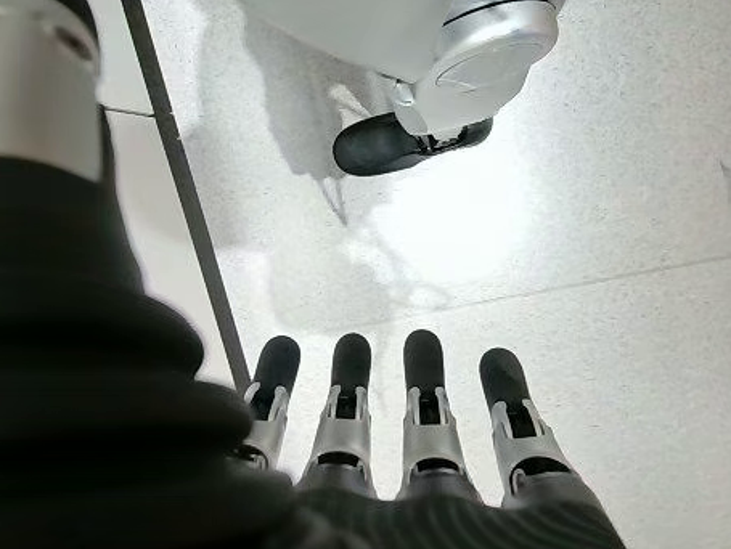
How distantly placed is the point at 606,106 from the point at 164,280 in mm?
529

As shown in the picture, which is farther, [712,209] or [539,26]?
[712,209]

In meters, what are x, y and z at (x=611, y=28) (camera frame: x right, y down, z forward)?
(0.281, -0.282, 0.558)

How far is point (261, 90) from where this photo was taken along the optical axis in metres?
0.57

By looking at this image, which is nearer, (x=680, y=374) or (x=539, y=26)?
(x=539, y=26)

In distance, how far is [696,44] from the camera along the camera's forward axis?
558mm

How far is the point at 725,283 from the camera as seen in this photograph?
0.61m

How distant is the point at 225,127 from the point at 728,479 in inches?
32.38

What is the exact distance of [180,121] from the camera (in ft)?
1.91

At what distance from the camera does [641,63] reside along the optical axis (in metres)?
0.56

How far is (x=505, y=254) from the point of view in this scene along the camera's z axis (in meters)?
0.61

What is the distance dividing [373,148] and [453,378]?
32.3 centimetres

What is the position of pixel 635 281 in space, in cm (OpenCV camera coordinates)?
(34.5, 1.0, 61.6)

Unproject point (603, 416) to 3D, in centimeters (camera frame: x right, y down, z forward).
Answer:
(32.5, 19.5, 65.4)

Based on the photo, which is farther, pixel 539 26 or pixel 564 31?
pixel 564 31

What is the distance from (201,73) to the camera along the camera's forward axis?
571mm

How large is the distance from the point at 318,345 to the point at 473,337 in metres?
0.21

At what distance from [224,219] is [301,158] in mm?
125

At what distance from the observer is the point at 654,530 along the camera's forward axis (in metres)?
0.68

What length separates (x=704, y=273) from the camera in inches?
24.04

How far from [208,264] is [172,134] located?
0.16 m
